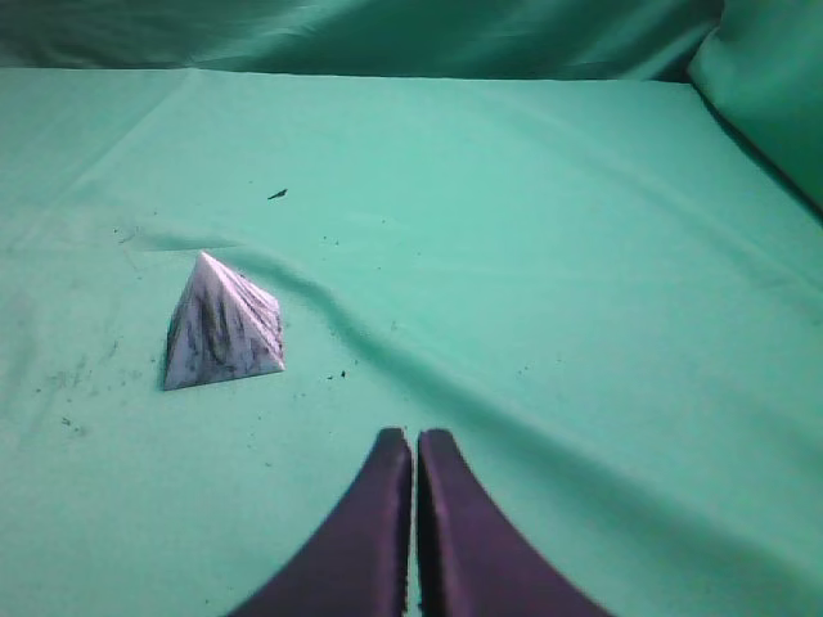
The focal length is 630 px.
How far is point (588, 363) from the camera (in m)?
0.327
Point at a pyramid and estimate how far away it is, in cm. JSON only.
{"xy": [224, 330], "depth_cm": 32.2}
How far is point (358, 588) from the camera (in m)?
0.068
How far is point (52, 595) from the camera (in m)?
0.239
